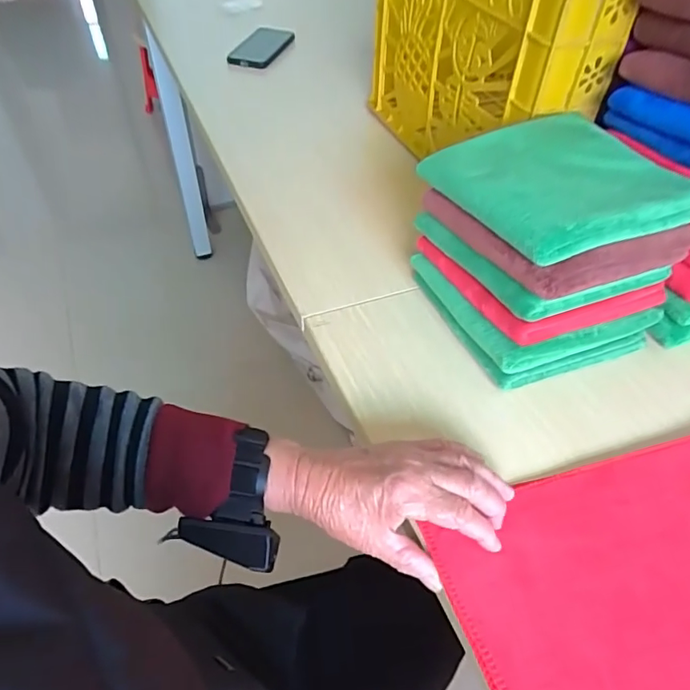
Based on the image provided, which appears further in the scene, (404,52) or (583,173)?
(404,52)

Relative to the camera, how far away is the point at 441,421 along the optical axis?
1.435 ft

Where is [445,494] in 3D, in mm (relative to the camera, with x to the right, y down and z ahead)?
(66, 99, 342)

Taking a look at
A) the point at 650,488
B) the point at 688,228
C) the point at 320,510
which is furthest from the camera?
the point at 688,228

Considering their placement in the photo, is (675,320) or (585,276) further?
(675,320)

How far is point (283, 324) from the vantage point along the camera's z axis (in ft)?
4.576

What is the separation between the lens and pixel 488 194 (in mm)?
431

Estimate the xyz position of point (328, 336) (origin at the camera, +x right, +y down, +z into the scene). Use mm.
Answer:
(-16, -7, 516)

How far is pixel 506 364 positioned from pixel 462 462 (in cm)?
11.5

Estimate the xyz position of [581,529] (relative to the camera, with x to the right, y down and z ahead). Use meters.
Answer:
(0.169, 0.133, 0.373)

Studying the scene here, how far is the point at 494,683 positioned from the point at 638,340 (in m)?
0.341

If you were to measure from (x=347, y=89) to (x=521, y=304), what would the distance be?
0.880 metres

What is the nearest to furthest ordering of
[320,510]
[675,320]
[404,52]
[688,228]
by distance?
[320,510], [688,228], [675,320], [404,52]

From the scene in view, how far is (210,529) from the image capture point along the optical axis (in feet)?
1.195

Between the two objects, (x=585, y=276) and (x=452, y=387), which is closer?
(x=585, y=276)

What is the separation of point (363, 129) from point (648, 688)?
114.7cm

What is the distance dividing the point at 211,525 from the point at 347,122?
1048 mm

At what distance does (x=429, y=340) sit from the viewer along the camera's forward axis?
1.638 feet

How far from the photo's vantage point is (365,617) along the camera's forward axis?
21.25 inches

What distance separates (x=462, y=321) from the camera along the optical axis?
49.2 centimetres

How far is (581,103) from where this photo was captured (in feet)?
1.853

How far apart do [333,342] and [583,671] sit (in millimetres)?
321

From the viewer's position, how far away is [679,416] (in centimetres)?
46.1
